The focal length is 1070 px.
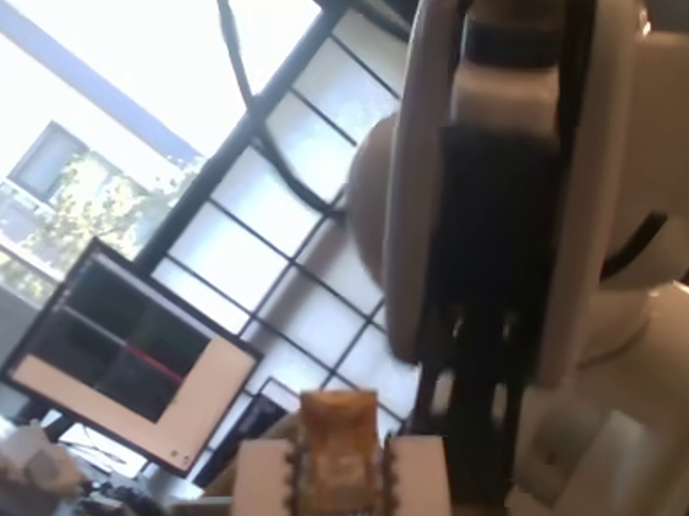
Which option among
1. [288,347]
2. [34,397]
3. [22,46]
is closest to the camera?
[34,397]

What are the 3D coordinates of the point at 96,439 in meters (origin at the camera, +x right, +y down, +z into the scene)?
(-0.527, 0.384, 2.317)

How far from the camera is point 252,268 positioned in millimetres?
2813

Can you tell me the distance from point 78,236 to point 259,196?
462 mm

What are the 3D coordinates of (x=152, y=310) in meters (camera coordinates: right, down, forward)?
(-0.393, 0.108, 2.217)

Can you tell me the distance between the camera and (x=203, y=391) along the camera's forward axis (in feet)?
7.614

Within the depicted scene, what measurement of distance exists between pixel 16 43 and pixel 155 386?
2.918ft

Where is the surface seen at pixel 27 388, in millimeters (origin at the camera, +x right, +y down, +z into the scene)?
(-616, 252, 2123)

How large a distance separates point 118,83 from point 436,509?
8.552ft

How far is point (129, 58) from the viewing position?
102.41 inches

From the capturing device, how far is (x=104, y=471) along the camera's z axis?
224.1 centimetres

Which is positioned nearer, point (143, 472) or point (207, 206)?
point (143, 472)

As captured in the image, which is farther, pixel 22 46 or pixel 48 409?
pixel 22 46

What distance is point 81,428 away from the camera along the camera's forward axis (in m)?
2.296

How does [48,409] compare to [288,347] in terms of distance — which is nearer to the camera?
[48,409]

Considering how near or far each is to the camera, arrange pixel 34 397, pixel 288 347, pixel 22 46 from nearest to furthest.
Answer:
1. pixel 34 397
2. pixel 22 46
3. pixel 288 347

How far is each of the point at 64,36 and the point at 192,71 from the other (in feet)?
1.035

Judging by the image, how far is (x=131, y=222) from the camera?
274.1 cm

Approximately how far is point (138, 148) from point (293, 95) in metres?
0.419

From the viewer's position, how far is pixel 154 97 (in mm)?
2660

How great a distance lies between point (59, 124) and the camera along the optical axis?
2613mm

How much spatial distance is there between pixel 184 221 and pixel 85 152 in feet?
0.958

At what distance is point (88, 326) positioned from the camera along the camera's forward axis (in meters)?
2.155
